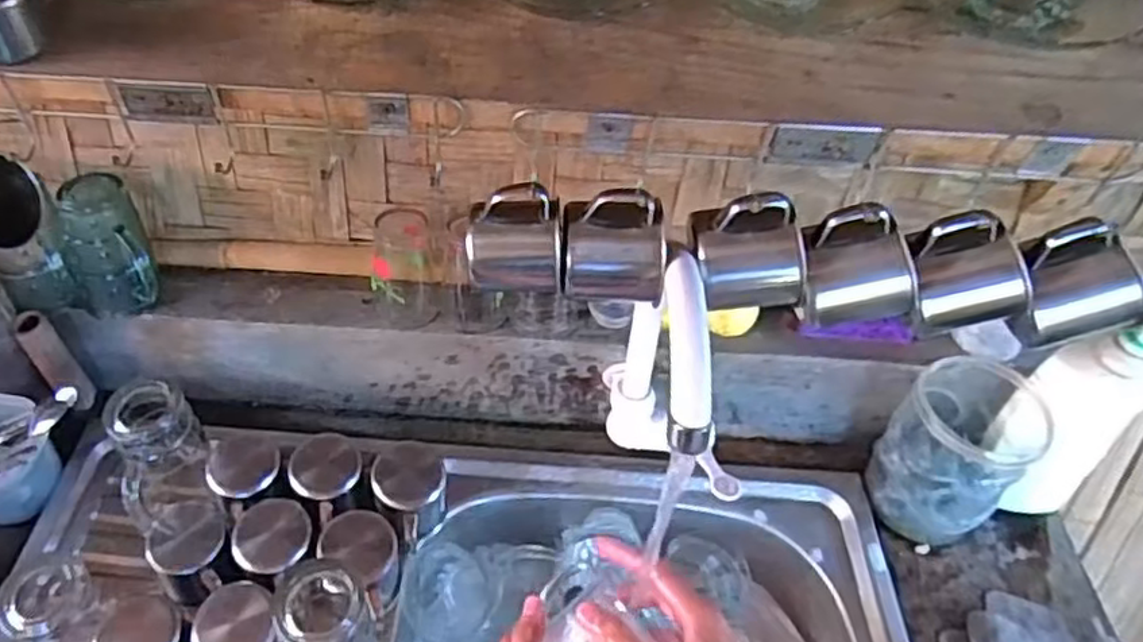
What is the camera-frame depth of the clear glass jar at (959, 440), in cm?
69.4
